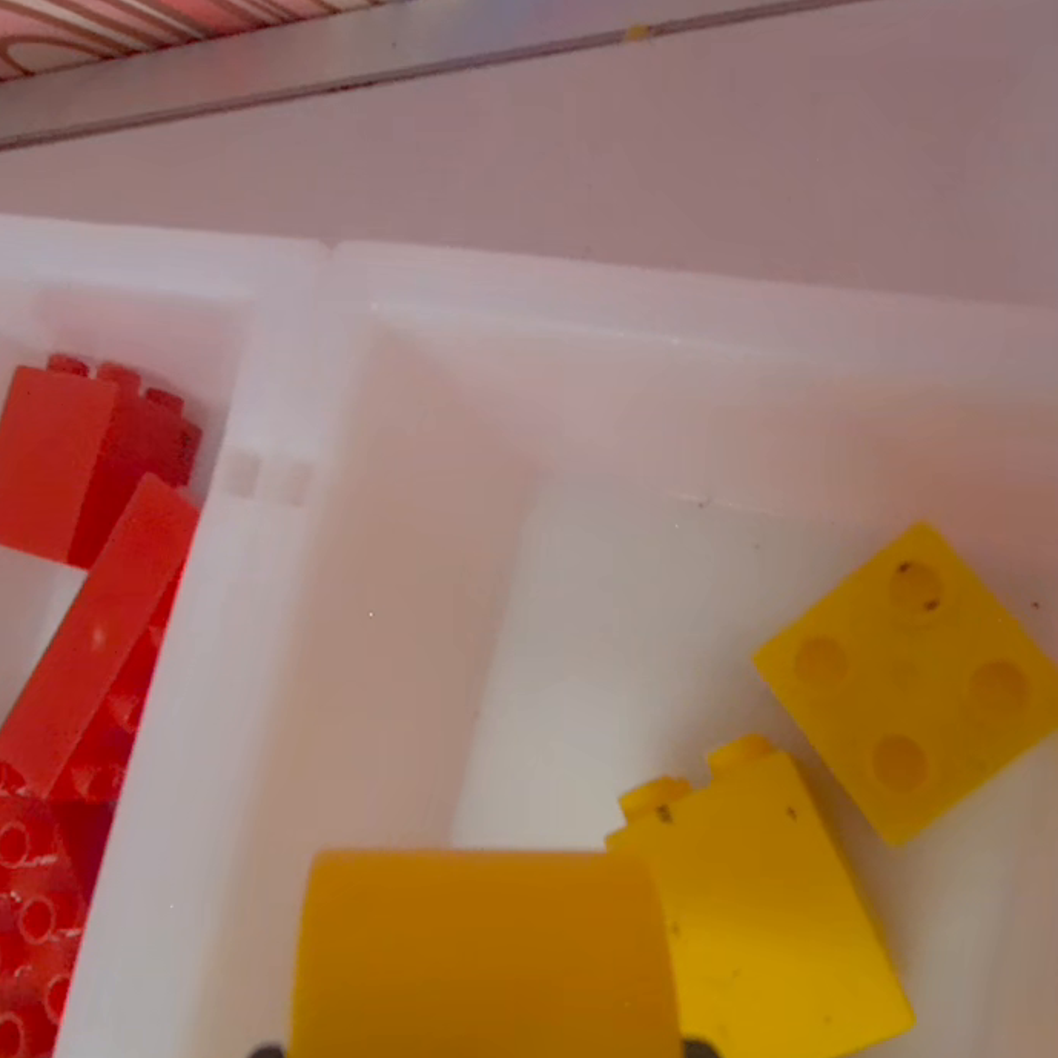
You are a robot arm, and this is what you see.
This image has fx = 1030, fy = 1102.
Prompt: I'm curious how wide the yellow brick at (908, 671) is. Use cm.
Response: Something like 3.2 centimeters.

